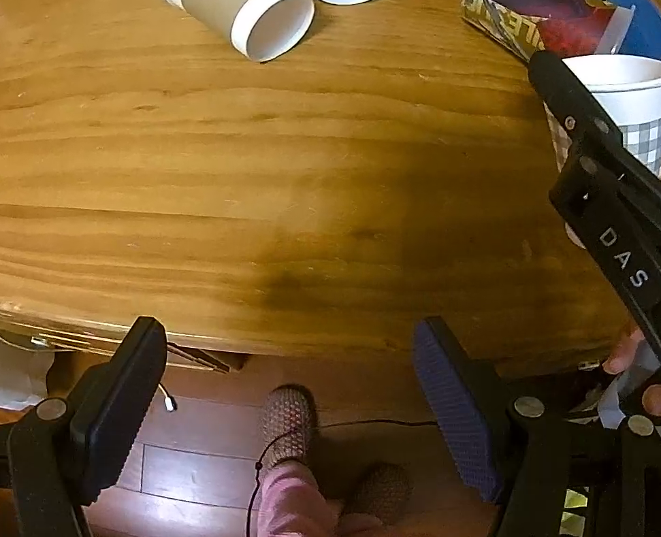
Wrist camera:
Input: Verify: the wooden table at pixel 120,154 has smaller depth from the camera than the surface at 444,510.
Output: Yes.
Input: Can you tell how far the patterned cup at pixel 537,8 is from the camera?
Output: 20.0 cm.
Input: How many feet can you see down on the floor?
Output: Two feet are visible on the floor.
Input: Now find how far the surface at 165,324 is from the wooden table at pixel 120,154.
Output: 10.0 cm.
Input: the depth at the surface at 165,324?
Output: 18.1 cm.
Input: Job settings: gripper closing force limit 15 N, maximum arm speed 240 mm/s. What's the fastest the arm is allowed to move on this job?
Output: The arm may move at up to 240 mm/s.
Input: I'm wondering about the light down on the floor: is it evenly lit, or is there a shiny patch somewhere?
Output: Shiny patch at the lower left
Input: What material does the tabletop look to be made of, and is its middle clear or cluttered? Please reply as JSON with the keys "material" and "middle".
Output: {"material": "wood", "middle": "clear"}
